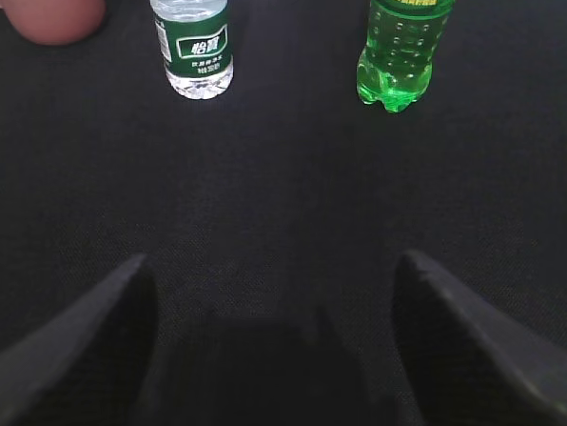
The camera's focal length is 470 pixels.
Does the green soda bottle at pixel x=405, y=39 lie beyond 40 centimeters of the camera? Nope
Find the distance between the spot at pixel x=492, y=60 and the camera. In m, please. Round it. 0.39 meters
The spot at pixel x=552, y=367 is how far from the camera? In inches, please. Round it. 3 inches
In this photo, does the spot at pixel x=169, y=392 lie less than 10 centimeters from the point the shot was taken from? Nope
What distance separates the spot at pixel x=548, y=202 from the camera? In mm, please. 302 millimeters
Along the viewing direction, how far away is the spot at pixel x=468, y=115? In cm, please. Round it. 35 centimeters
